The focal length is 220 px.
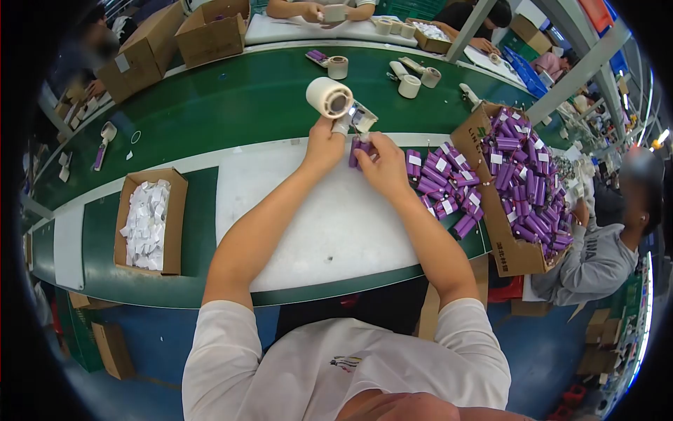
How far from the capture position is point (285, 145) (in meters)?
0.434

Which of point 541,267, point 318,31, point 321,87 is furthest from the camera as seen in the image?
point 318,31

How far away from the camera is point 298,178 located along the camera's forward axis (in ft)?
1.101

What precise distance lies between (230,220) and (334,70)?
464mm

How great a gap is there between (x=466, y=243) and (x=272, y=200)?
44.5 centimetres

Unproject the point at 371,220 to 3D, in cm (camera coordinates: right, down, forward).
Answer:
(4.4, 2.4, 42.8)

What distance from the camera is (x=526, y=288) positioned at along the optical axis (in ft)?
2.502

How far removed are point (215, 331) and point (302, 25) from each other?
0.859 metres

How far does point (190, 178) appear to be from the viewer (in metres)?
0.377

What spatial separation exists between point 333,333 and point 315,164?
1.037ft

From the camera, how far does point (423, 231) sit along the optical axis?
1.211 ft

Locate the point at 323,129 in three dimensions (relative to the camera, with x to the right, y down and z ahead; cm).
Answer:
(-4.3, -12.8, 33.5)

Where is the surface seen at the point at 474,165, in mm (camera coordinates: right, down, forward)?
(309, -106, 463)

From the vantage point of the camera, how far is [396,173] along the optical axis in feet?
1.151

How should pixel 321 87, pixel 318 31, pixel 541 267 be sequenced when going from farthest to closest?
pixel 318 31
pixel 541 267
pixel 321 87

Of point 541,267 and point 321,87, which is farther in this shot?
point 541,267

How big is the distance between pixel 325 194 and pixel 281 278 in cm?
18.5

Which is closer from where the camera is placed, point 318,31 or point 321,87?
point 321,87

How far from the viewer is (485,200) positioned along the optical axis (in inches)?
18.20

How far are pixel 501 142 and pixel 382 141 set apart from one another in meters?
0.300

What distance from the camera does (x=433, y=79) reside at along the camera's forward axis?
572 mm

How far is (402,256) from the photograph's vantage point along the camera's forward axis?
0.406m
